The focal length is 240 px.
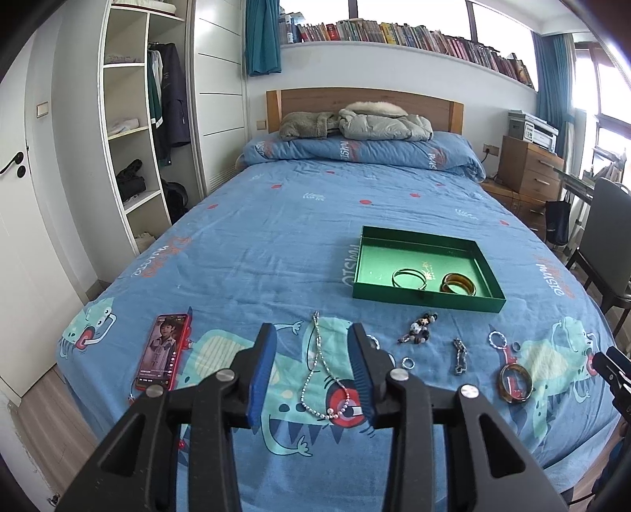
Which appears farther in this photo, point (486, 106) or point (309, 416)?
point (486, 106)

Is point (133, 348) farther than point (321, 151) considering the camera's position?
No

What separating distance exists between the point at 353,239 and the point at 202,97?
1.38 m

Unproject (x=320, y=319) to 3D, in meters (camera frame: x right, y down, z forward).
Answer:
(0.014, 0.087, 0.383)

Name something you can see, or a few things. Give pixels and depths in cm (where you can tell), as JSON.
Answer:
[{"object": "red phone", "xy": [162, 357], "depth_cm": 32.1}, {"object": "green tray", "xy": [428, 301], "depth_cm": 38.2}, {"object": "bead necklace", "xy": [320, 378]}, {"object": "amber bangle", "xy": [459, 284]}, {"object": "bead bracelet", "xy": [420, 333]}, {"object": "silver bangle", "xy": [410, 278]}]

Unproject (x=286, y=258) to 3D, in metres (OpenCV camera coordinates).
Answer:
(-0.055, -0.015, 0.521)

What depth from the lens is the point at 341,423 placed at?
250 mm

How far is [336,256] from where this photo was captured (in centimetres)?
51.9

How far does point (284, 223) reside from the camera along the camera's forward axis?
66.9 cm

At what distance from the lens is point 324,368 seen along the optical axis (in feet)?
1.04

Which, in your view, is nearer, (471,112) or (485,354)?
(485,354)

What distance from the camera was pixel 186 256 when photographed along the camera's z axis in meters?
0.56

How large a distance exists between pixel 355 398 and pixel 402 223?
51.6cm

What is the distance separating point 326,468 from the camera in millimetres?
207

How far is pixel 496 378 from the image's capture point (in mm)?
256

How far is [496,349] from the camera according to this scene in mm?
295

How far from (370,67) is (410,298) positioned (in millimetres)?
1861

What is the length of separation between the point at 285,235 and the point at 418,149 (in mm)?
1139
